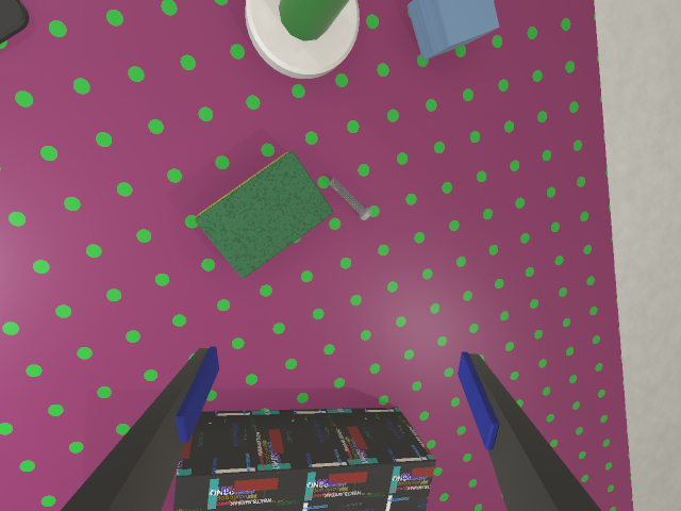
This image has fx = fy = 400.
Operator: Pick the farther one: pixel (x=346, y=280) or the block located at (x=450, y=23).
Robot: Pixel (x=346, y=280)
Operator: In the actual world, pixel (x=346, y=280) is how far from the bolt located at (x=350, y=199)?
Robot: 8 centimeters
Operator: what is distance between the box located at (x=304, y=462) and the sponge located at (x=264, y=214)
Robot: 21 centimeters
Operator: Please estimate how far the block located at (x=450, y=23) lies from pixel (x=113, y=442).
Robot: 46 centimeters
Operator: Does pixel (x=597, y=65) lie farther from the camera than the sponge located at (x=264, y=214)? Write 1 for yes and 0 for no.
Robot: 1
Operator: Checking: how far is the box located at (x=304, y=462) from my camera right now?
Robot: 33 centimeters
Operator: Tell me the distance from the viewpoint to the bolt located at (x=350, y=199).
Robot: 36 centimeters
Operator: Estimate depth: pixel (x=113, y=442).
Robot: 36 centimeters
